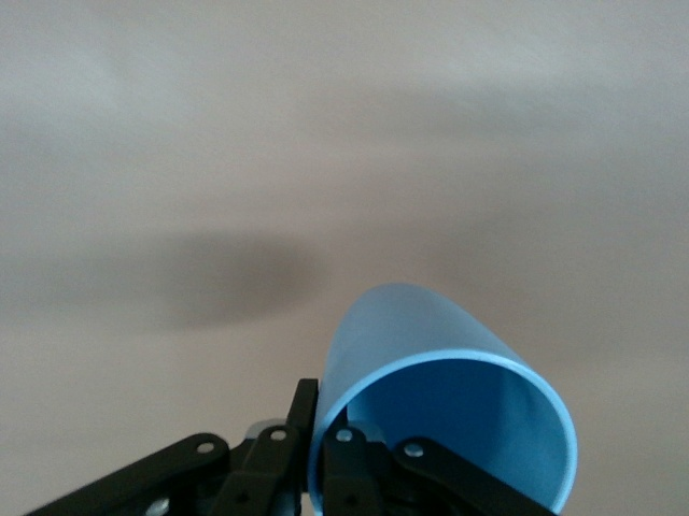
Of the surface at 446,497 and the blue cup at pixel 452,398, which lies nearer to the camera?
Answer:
the surface at 446,497
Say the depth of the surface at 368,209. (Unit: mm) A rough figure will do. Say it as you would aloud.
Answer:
three hundred ten millimetres
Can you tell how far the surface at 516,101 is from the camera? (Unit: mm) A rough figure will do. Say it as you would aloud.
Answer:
two hundred ninety-three millimetres
